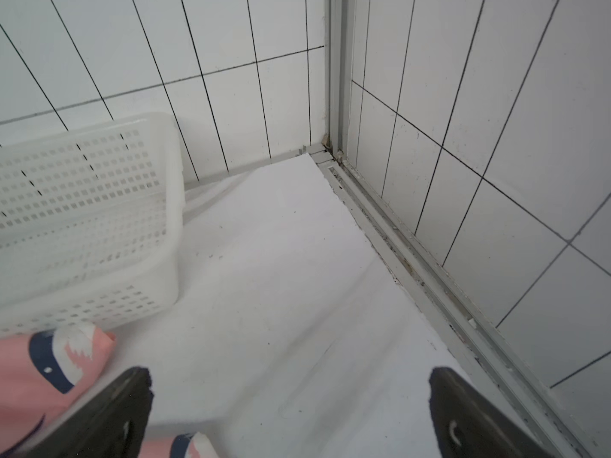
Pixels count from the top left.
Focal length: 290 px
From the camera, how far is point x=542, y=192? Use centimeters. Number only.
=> 22.9
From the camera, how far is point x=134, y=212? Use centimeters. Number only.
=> 40.9
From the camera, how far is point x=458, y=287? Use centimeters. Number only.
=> 33.6
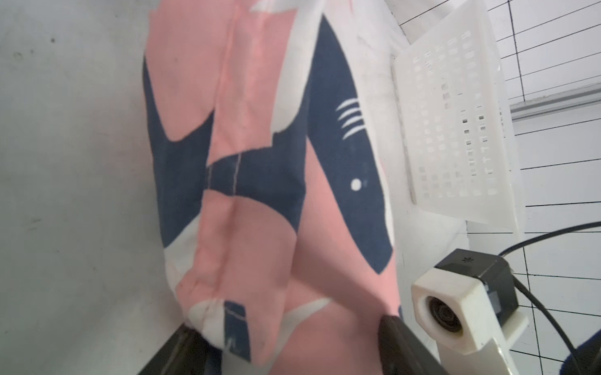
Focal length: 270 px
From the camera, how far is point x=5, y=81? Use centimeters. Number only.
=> 7.8
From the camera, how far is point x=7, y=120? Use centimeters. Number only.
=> 7.9
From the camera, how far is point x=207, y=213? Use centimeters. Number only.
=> 7.4
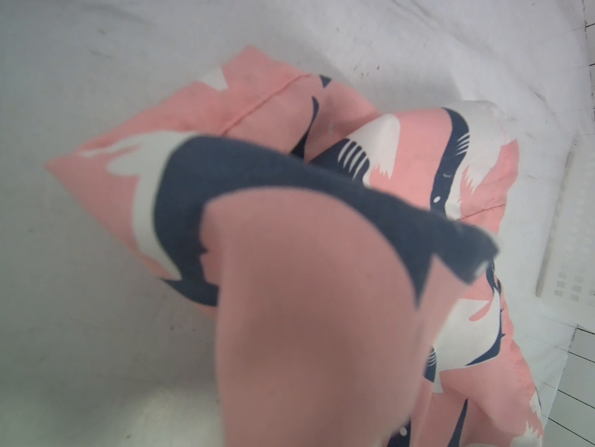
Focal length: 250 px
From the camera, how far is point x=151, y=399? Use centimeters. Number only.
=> 8.7
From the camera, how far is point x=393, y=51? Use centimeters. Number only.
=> 13.1
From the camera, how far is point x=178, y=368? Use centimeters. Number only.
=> 9.1
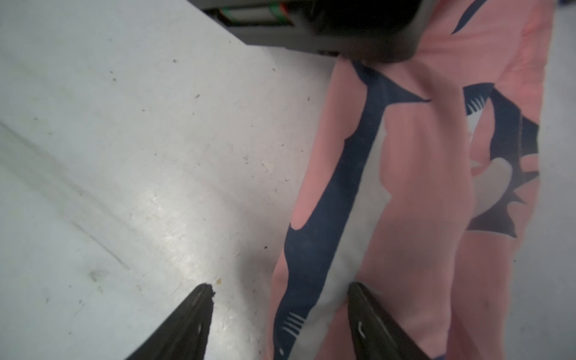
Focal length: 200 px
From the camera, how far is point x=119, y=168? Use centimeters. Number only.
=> 11.6
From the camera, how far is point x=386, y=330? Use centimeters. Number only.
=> 6.8
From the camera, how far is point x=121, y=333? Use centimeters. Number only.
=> 11.8
